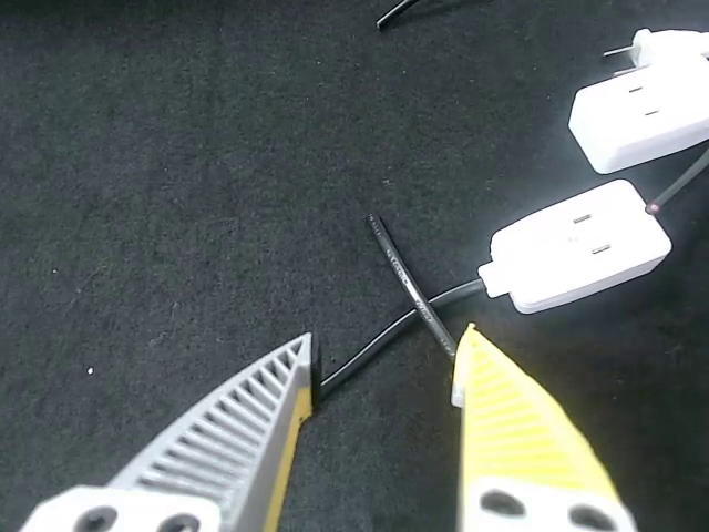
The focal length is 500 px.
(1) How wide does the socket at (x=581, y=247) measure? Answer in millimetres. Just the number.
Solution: 31
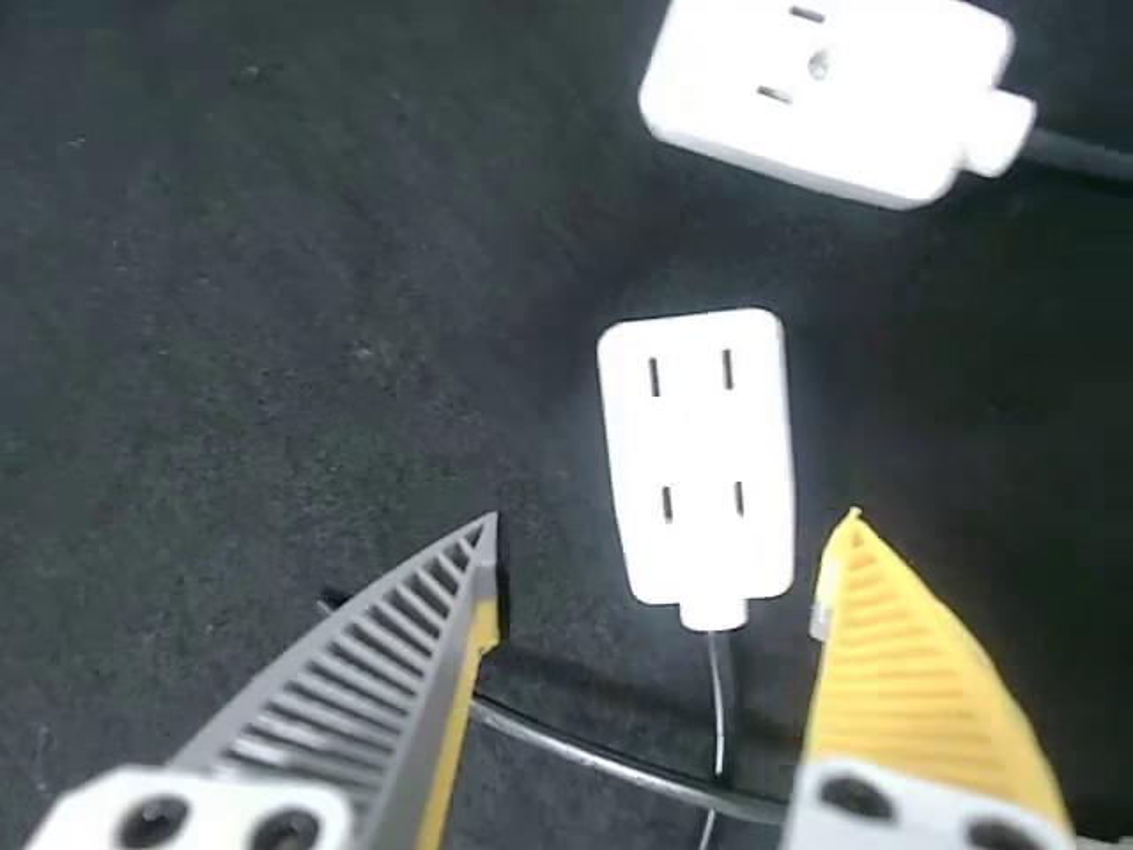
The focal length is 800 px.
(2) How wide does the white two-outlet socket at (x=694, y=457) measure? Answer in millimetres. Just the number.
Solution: 28
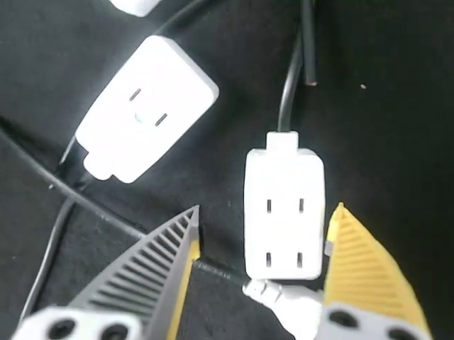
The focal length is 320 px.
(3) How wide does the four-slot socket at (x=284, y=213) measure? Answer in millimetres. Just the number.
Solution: 28
